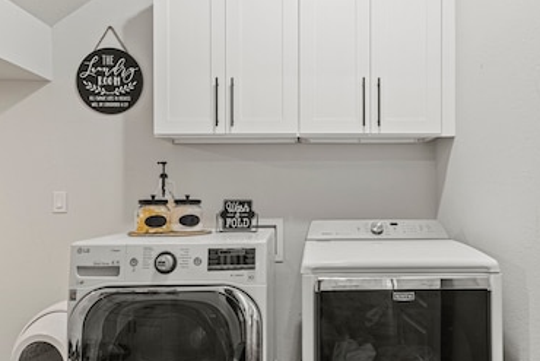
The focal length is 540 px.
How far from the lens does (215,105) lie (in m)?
2.46

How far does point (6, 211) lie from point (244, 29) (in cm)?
157

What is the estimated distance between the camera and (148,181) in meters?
2.87

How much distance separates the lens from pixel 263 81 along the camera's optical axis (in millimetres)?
2452

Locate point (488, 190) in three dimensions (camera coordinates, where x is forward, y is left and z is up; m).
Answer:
(2.00, -0.82, -0.04)

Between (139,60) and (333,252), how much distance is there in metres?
1.57

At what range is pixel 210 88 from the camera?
2460 millimetres

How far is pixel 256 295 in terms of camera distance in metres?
1.82

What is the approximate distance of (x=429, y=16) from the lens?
2.42 meters

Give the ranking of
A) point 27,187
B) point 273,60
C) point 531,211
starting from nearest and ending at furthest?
point 531,211, point 273,60, point 27,187

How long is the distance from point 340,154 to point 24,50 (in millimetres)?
1600

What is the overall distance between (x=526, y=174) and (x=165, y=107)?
1529 millimetres

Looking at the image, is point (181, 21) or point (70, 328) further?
point (181, 21)

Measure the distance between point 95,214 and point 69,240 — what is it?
0.19 m

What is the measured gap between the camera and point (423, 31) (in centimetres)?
242

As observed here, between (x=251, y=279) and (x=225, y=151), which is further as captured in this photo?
(x=225, y=151)

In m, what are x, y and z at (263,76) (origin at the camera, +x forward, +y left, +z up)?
(2.45, 0.03, 0.46)

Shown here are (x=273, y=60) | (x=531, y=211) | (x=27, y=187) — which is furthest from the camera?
(x=27, y=187)

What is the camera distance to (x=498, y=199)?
1.90m

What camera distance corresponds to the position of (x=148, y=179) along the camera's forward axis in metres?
2.87

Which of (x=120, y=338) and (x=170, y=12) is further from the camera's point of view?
(x=170, y=12)

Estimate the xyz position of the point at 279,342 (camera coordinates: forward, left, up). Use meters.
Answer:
(2.81, -0.05, -0.86)

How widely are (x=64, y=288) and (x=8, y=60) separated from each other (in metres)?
1.16
